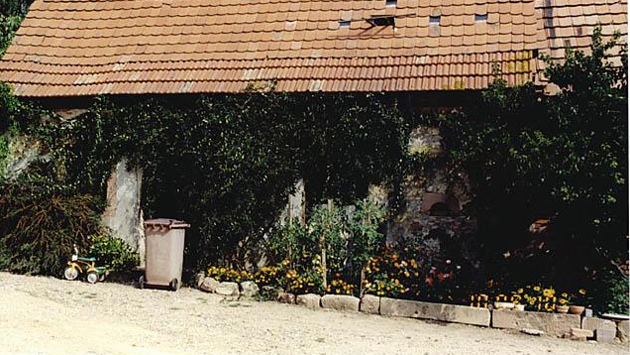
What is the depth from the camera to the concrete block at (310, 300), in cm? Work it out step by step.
Edges: (295, 300), (320, 302)
Real size parallel to the image plane ≈ 31.9 cm
Apparent size = sqrt((320 - 295)^2 + (302 - 300)^2) = 25 px
Focal length ≈ 780 px
Depth = focal length * real size / apparent size = 780 * 31.9 / 25 = 995.3 cm
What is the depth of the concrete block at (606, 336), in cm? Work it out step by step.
Edges: (595, 335), (615, 335)
Real size parallel to the image plane ≈ 23.0 cm
Apparent size = 615 - 595 = 20 px
Depth = focal length * real size / apparent size = 780 * 23.0 / 20 = 897.0 cm
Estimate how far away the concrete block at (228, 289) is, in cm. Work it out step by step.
Edges: (214, 290), (240, 291)
Real size parallel to the image plane ≈ 34.9 cm
Apparent size = sqrt((240 - 214)^2 + (291 - 290)^2) = 26 px
Depth = focal length * real size / apparent size = 780 * 34.9 / 26 = 1047.0 cm
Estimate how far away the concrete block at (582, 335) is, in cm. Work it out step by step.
Edges: (570, 333), (595, 335)
Real size parallel to the image plane ≈ 28.0 cm
Apparent size = sqrt((595 - 570)^2 + (335 - 333)^2) = 25 px
Depth = focal length * real size / apparent size = 780 * 28.0 / 25 = 873.6 cm
